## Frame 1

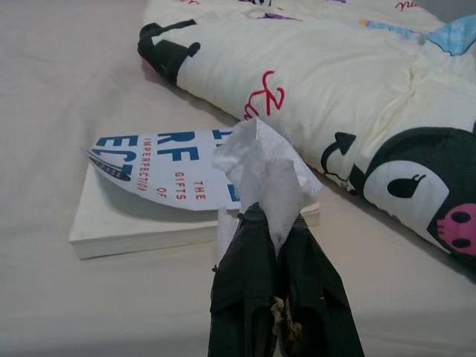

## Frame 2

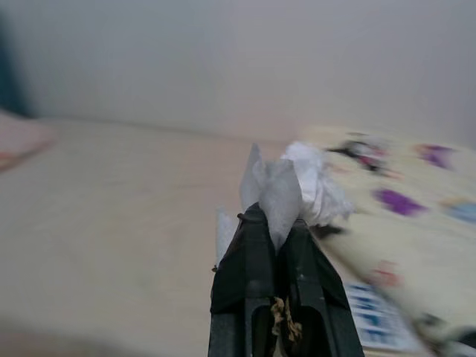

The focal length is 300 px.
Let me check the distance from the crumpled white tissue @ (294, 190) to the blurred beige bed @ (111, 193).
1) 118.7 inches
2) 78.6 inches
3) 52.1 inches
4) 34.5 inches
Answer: 4
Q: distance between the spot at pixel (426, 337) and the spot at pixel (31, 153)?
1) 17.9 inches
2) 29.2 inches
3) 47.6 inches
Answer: 3
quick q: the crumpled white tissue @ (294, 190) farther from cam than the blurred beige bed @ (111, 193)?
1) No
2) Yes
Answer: 1
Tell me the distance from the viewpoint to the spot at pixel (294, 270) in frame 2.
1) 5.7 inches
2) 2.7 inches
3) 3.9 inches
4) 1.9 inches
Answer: 2
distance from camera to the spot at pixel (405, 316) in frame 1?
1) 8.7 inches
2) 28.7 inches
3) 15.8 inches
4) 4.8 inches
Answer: 1
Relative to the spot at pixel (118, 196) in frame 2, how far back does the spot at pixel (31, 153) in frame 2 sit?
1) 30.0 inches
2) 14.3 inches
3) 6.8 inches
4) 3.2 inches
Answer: 3
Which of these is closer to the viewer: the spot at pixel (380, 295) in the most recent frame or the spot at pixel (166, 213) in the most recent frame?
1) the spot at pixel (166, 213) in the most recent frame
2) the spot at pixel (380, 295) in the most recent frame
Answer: 2
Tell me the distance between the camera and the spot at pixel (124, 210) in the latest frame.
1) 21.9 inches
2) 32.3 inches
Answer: 2
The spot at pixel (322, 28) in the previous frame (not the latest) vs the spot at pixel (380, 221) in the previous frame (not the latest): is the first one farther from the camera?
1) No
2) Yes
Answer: 2
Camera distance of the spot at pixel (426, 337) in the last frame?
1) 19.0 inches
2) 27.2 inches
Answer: 1
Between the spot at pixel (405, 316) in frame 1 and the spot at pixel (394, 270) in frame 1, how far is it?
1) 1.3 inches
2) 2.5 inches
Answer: 1
